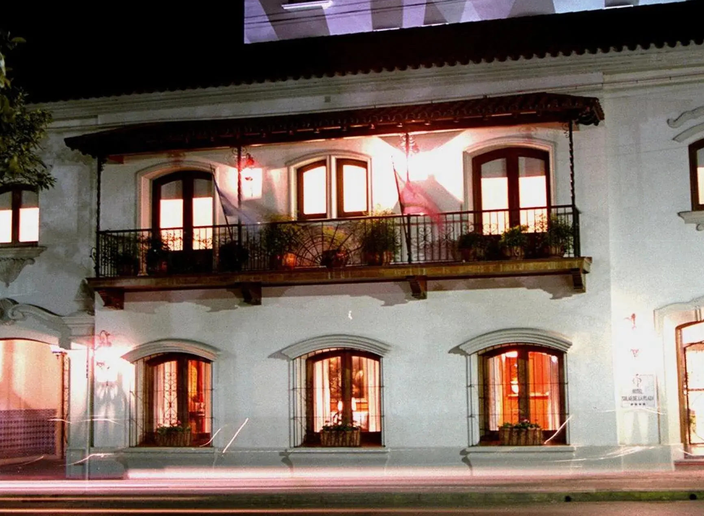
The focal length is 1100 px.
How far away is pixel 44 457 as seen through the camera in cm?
2686

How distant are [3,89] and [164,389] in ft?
40.4

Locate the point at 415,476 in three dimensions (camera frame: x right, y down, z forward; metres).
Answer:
(1.17, 4.05, 20.52)

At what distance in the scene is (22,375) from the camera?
92.3 ft

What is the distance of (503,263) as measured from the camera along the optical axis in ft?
65.6

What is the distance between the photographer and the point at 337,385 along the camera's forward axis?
21.9 metres

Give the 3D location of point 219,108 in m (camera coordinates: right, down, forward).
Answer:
(-2.73, -3.09, 22.67)

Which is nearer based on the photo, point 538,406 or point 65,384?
point 538,406

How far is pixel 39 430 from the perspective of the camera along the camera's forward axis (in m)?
27.5

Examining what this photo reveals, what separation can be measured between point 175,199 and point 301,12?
742cm

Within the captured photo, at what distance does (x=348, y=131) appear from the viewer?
21.2 m

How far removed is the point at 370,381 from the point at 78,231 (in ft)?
23.1

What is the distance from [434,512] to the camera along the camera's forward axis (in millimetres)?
16368

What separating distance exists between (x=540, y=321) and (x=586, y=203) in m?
2.37

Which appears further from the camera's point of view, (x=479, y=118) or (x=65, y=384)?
(x=65, y=384)

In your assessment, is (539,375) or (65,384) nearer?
(539,375)

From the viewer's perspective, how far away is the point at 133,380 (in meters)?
22.8

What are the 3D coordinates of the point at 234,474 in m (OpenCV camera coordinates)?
(-2.28, 4.21, 21.60)

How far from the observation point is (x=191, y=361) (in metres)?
22.7

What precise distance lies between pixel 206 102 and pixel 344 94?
9.72 feet

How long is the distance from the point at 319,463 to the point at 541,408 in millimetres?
4361
